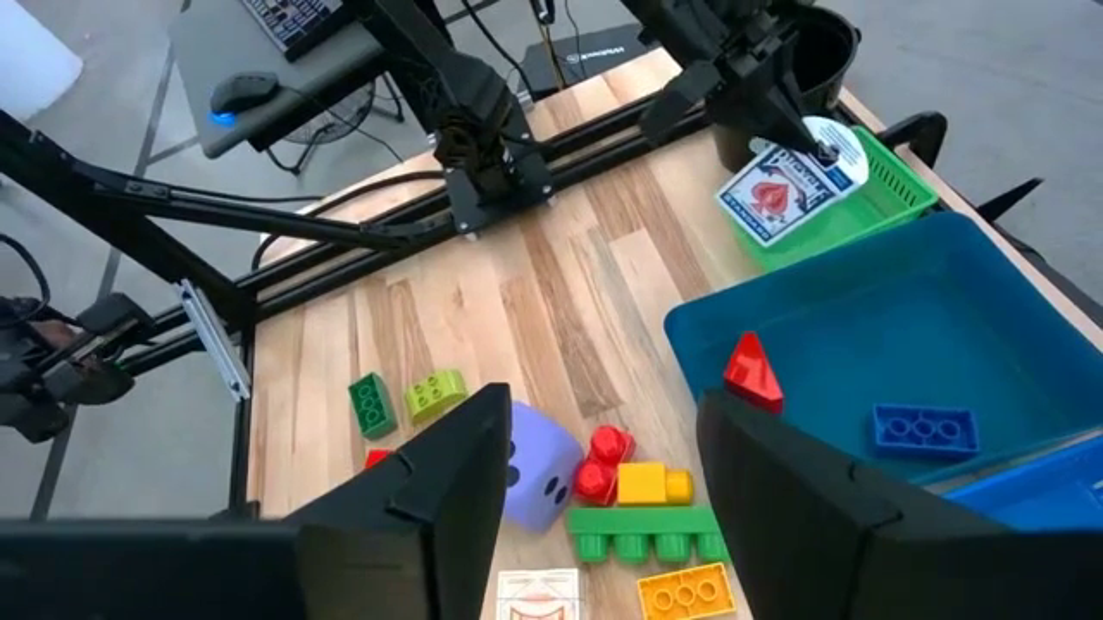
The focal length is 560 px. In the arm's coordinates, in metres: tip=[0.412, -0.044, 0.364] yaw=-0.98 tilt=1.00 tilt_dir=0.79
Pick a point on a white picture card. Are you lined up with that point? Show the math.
White picture card: at (785, 183)
Where the gripper would land if lowered straight down: below the image
Gap right in the image ≈ 0.114 m
Gap up in the image ≈ 0.311 m
Image right, in the arm's axes = (cos(yaw), sin(yaw)) = (cos(-0.98), sin(-0.98)) = (0.557, -0.830)
Image up, in the arm's axes = (-sin(yaw), cos(yaw)) = (0.830, 0.557)
Move = gap right × image right + gap up × image up = 0.114 × (0.557, -0.830) + 0.311 × (0.830, 0.557) = (0.322, 0.079) m
Goal = tip + move = (0.412, -0.044) + (0.322, 0.079) = (0.734, 0.035) m
Length of the move = √(0.322² + 0.079²) = 0.332 m
Lined up (within 0.02 m)? 0.332 ≥ 0.02, so no
